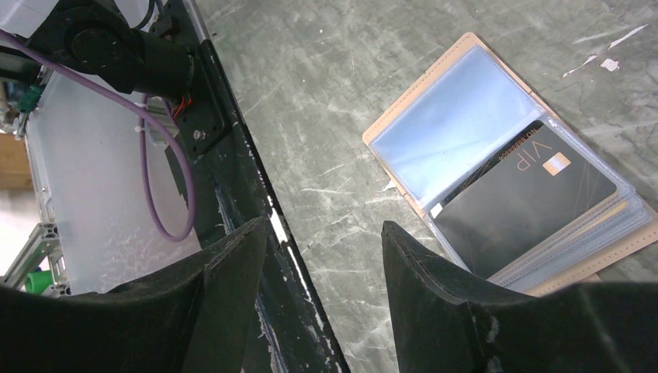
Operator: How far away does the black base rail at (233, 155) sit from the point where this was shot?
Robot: 13.9 inches
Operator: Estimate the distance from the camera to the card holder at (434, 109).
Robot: 8.8 inches
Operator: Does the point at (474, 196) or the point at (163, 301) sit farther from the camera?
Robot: The point at (474, 196)
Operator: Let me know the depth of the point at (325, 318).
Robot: 11.4 inches
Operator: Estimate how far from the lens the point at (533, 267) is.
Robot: 7.4 inches
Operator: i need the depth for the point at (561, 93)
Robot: 7.8 inches
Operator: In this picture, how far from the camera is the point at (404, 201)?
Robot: 9.9 inches
